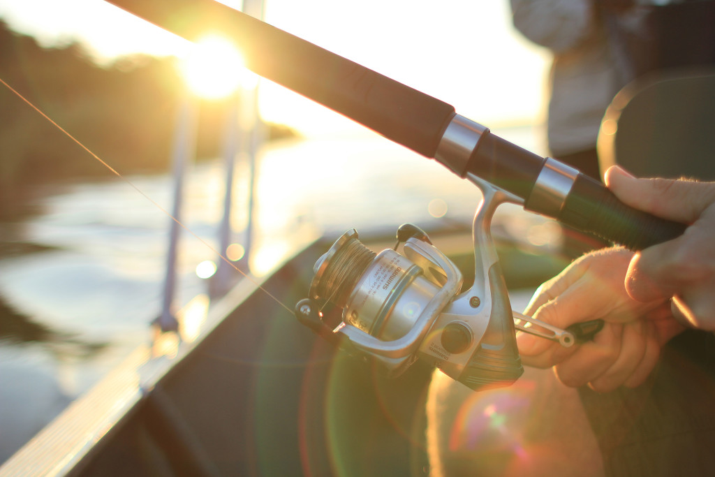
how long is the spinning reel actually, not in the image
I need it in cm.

Approximately 14.5 cm.

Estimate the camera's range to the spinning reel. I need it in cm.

It's about 29.3 cm away.

